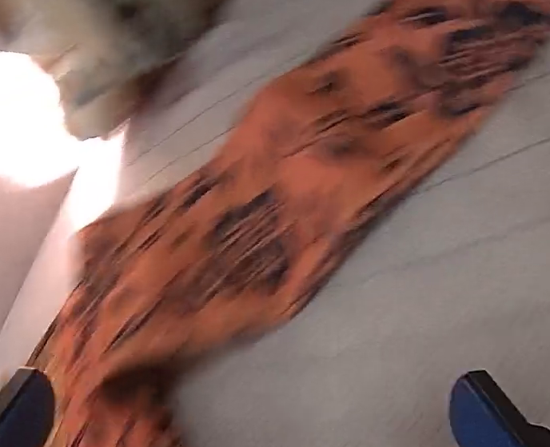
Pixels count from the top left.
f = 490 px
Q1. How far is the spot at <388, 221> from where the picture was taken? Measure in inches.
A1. 6.6

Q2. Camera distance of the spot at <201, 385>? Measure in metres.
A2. 0.208

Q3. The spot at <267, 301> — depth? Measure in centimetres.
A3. 19.4

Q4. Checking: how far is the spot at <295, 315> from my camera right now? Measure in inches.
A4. 7.2

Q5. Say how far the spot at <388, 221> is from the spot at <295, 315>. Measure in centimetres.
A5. 5.0

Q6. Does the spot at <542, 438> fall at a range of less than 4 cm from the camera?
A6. no

